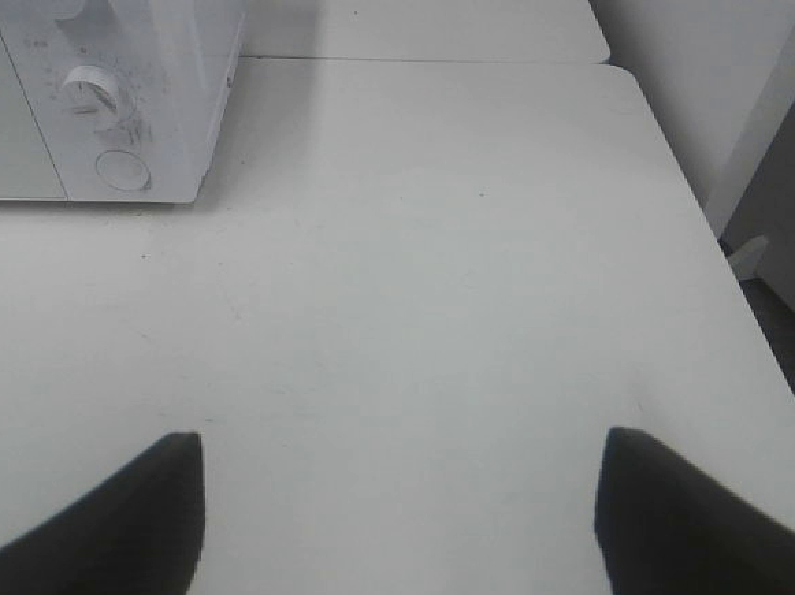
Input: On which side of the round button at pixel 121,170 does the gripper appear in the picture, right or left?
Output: right
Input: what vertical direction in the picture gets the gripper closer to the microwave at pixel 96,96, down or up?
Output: up
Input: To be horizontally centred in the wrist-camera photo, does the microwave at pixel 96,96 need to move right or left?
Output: right
